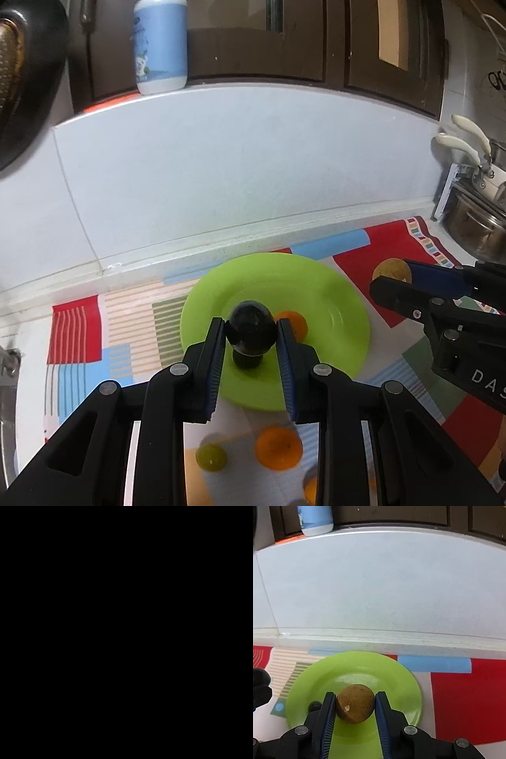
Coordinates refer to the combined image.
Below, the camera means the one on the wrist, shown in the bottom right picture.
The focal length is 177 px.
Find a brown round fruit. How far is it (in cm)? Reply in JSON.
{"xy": [355, 702], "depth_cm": 10.8}
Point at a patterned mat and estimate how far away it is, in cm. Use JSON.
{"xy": [476, 695], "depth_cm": 25.4}
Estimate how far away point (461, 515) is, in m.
0.209
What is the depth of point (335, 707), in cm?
11.4
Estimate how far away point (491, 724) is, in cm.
20.7
